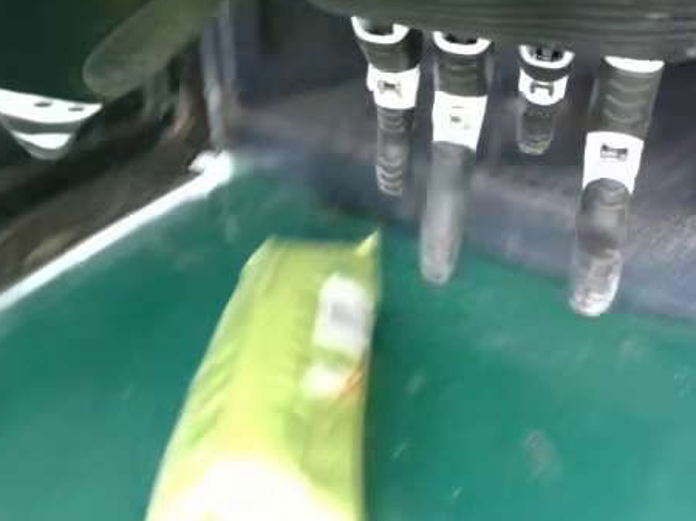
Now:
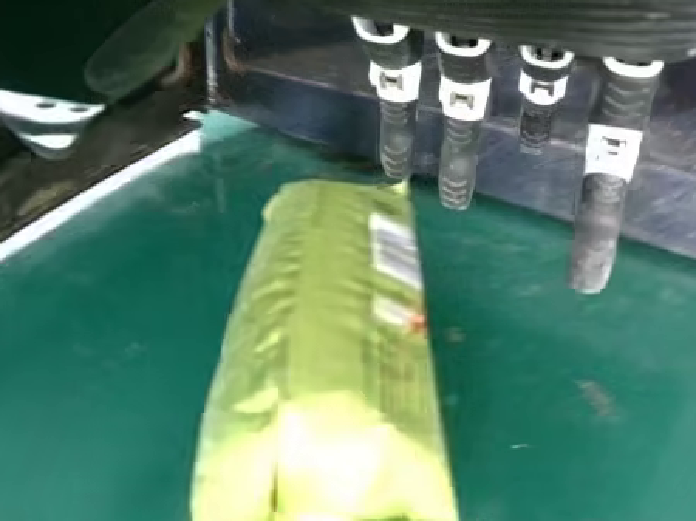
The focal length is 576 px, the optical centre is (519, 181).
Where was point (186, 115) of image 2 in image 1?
[189, 160]
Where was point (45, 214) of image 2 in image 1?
[54, 259]
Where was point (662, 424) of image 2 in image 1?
[599, 478]
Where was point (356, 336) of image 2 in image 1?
[293, 403]
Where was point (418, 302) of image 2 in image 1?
[362, 365]
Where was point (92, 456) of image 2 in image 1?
[89, 486]
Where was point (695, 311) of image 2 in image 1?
[651, 363]
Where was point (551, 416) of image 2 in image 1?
[493, 466]
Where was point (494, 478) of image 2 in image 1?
out of view
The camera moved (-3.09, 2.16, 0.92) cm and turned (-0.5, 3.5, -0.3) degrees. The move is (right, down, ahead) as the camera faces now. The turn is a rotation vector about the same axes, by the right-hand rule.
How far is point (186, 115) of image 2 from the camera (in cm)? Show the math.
Same point in image 1: (189, 160)
Lens distortion: too large to triangulate
Estimated depth: about 30.4 cm
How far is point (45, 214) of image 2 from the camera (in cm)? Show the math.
Same point in image 1: (54, 259)
Lens distortion: too large to triangulate
Estimated depth: about 21.0 cm
